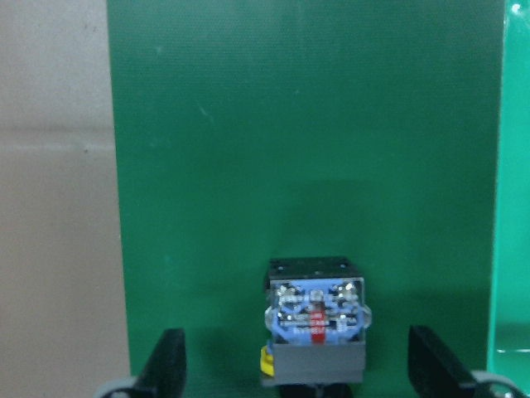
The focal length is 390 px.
- What would it take, sideways and vertically, for the arm to point at the yellow-capped button @ <267, 361> in cm? No need to be exact.
- Left: 1cm, then down: 0cm.
- Tell me the distance from the camera to the yellow-capped button @ <267, 361>. Report lengths in cm. No need to be exact.
- 15cm.
